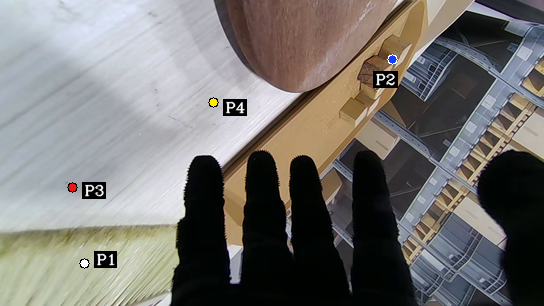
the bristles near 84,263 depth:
141mm
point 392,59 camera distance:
300mm
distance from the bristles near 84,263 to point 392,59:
363mm
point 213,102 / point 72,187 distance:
85mm
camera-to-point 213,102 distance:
148mm
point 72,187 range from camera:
113mm
